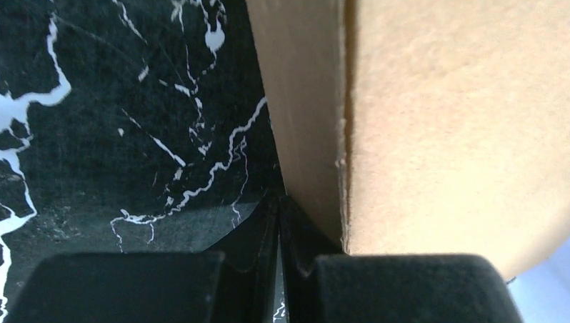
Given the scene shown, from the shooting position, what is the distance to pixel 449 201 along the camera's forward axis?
0.391 feet

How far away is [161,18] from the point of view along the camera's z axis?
0.084 meters

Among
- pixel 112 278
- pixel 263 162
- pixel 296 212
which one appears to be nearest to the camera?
pixel 112 278

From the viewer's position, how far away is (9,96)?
8.2 centimetres

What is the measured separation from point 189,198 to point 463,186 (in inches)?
4.32

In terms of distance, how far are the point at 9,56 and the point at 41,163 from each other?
3.5 centimetres

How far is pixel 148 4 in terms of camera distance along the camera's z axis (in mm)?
81

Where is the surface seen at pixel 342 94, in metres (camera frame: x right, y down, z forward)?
(0.013, -0.015, 0.069)

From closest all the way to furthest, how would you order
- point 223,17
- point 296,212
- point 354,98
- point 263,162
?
point 354,98
point 223,17
point 296,212
point 263,162

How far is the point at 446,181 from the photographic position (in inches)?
4.27

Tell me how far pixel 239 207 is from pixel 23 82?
0.094 meters

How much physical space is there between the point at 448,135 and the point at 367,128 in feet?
0.102

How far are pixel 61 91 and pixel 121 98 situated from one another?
15 mm

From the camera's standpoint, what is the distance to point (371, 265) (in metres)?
0.033

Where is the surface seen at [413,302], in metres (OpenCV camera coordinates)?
(0.013, 0.014, 0.031)

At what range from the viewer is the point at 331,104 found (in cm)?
7.4

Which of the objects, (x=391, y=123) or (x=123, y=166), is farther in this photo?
(x=123, y=166)

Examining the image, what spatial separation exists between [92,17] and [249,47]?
1.72 inches

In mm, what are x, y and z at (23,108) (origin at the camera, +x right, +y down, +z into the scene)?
(-73, -15, 85)

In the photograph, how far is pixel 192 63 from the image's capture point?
96mm

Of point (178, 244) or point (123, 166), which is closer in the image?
point (123, 166)

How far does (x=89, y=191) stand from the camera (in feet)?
0.362

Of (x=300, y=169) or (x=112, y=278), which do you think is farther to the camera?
(x=300, y=169)
